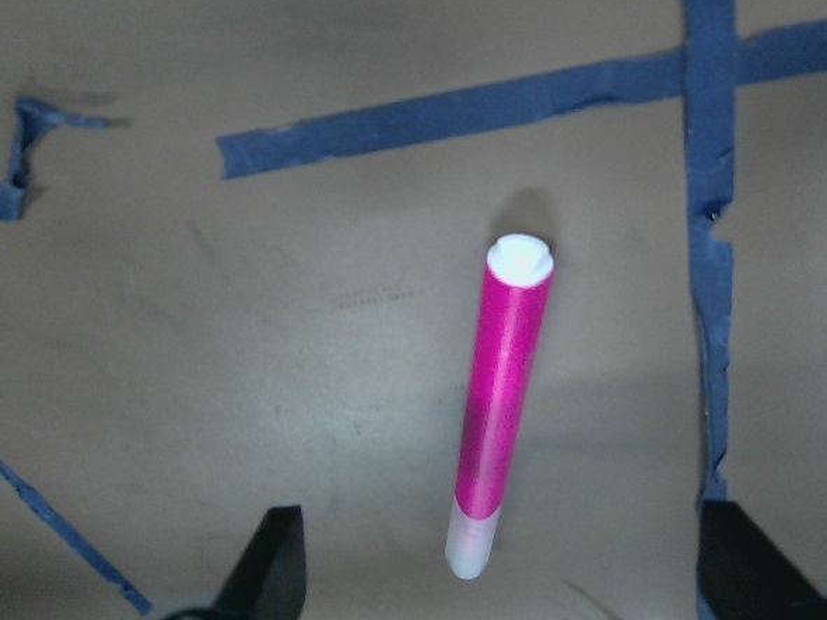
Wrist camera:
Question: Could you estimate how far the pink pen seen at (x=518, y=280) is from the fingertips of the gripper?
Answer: 62 mm

